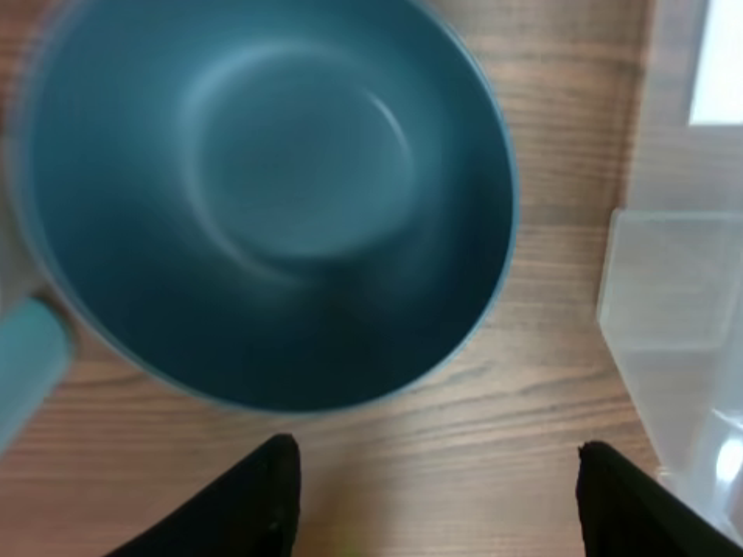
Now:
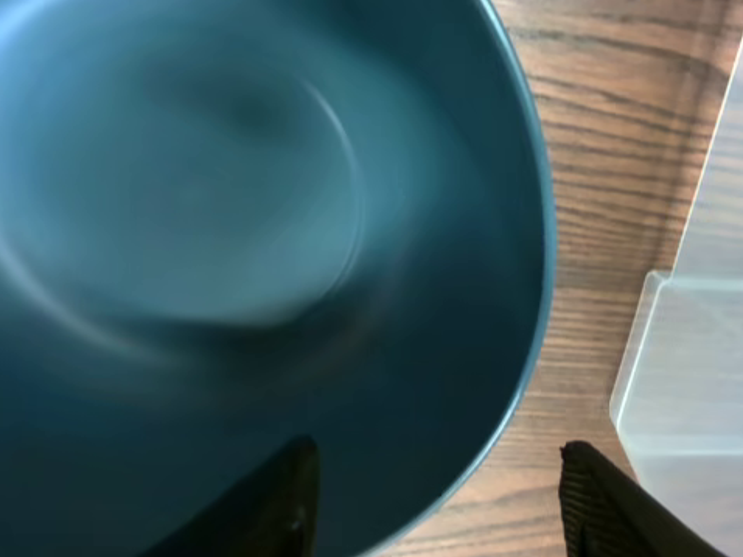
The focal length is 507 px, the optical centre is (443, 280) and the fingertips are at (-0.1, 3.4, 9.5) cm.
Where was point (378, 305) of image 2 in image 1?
[423, 239]
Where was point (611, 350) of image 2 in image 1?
[593, 271]
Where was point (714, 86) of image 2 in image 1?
[641, 78]
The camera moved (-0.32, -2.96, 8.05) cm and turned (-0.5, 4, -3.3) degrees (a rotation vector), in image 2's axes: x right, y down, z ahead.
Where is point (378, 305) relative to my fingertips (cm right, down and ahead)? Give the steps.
Same point in image 1: (423, 239)
Lens distortion: small
Corrected for the turn = (423, 239) rotated by (0.5, -4, 3.3) degrees = (390, 232)
Disparity in y = 232 - 305 = -73 px
Pixels from centre = 232 - 280 = -48 px
Depth = (focal length * move down - pixels from centre * move ahead) / disparity = (507 * (-2.96) - (-48) * 8.05) / (-73) = (-1500.72 - (-386.4)) / (-73) = -1114.32 / (-73) = 15.3 cm
Right of the camera = (x - centre x) * depth / focal length = (378 - 443) * 15.3 / 507 = -2.0 cm
Down from the camera = (y - centre y) * depth / focal length = (305 - 280) * 15.3 / 507 = 0.8 cm
Offset = (right, down, depth) - fingertips = (-2.0, 0.8, 15.3) - (-0.1, 3.4, 9.5) = (-1.9, -2.6, 5.8) cm
If I closed now, would that point be between the fingertips? no
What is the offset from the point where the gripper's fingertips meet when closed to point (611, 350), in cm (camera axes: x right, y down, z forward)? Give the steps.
Same point in image 1: (593, 271)
Lens distortion: small
Corrected for the turn = (593, 271) rotated by (0.5, -4, 3.3) degrees = (556, 274)
Disparity in y = 274 - 350 = -76 px
Pixels from centre = 274 - 280 = -6 px
Depth = (focal length * move down - pixels from centre * move ahead) / disparity = (507 * (-2.96) - (-6) * 8.05) / (-76) = (-1500.72 - (-48.3)) / (-76) = -1452.42 / (-76) = 19.1 cm
Right of the camera = (x - centre x) * depth / focal length = (611 - 443) * 19.1 / 507 = 6.3 cm
Down from the camera = (y - centre y) * depth / focal length = (350 - 280) * 19.1 / 507 = 2.6 cm
Offset = (right, down, depth) - fingertips = (6.3, 2.6, 19.1) - (-0.1, 3.4, 9.5) = (6.4, -0.8, 9.6) cm
If I closed now, would that point be between the fingertips? no
